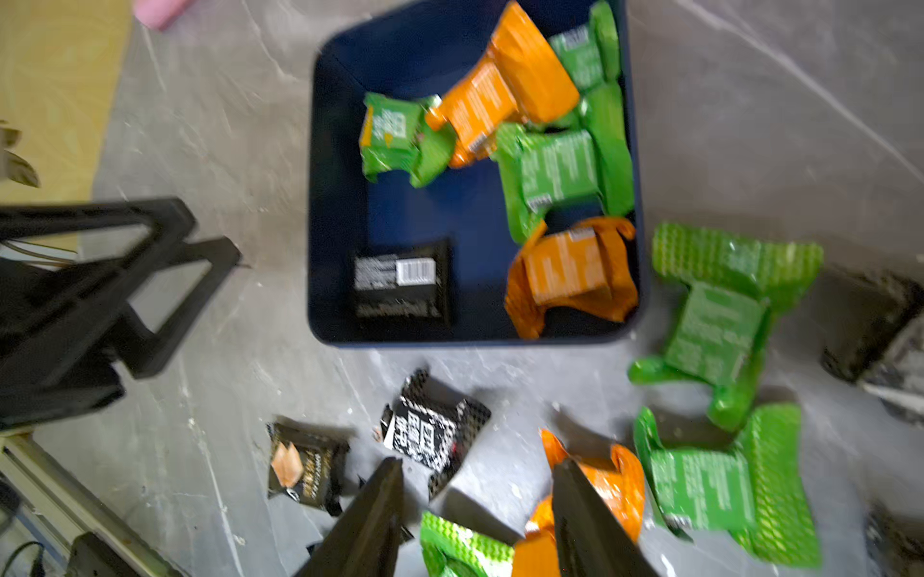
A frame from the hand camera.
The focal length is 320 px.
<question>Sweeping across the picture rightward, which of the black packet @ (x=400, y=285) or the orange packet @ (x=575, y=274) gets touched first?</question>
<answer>The black packet.</answer>
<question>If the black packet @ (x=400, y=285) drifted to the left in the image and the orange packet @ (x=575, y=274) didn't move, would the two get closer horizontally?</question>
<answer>No.</answer>
